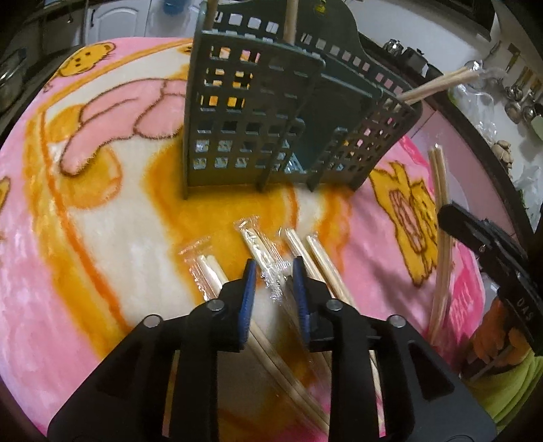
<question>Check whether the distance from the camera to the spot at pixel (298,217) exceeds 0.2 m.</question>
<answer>no</answer>
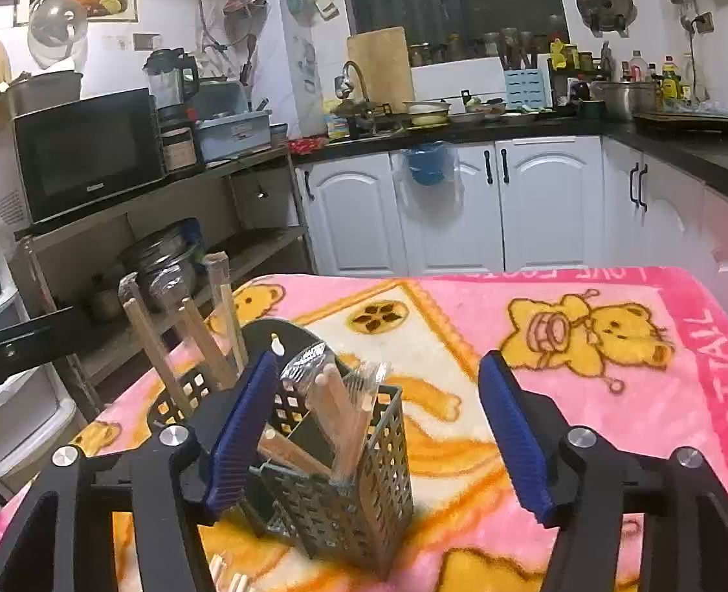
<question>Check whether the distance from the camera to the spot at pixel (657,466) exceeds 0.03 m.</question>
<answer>yes</answer>
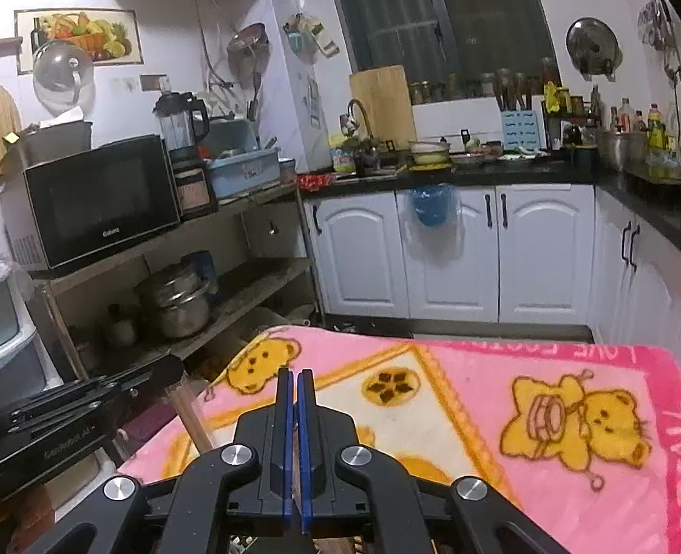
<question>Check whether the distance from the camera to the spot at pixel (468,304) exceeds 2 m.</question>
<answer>no</answer>
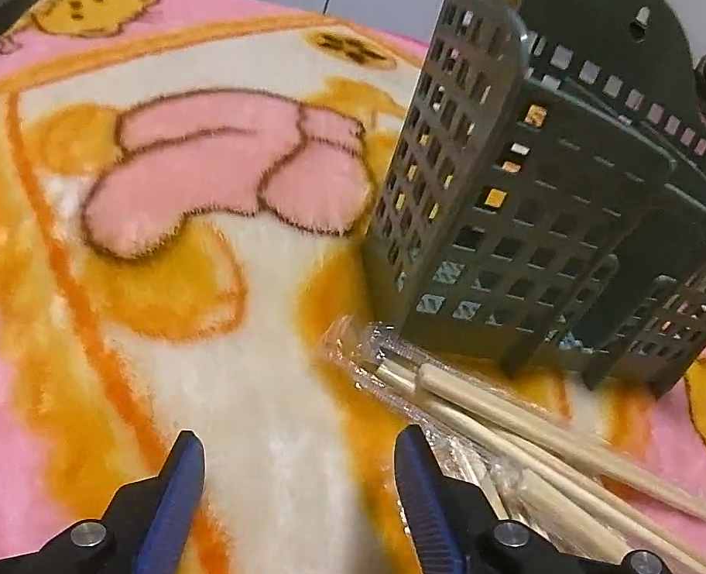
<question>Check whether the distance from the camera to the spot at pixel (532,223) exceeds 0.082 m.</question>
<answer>yes</answer>
